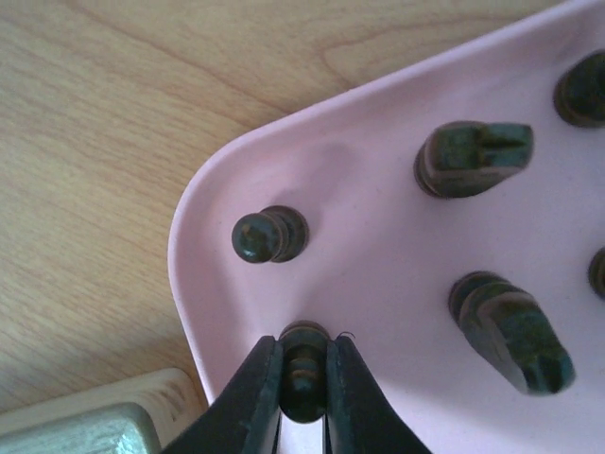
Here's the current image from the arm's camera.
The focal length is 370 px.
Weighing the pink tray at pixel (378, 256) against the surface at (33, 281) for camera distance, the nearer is the pink tray at pixel (378, 256).
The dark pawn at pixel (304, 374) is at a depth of 82 millimetres.
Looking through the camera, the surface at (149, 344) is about 117 millimetres away.
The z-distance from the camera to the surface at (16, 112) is 124 millimetres.
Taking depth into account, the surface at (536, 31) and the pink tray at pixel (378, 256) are 62 millimetres apart.
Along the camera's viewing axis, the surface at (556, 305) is 90 millimetres out.
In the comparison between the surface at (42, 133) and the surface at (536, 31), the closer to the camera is the surface at (536, 31).
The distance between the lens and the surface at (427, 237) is 96 millimetres.
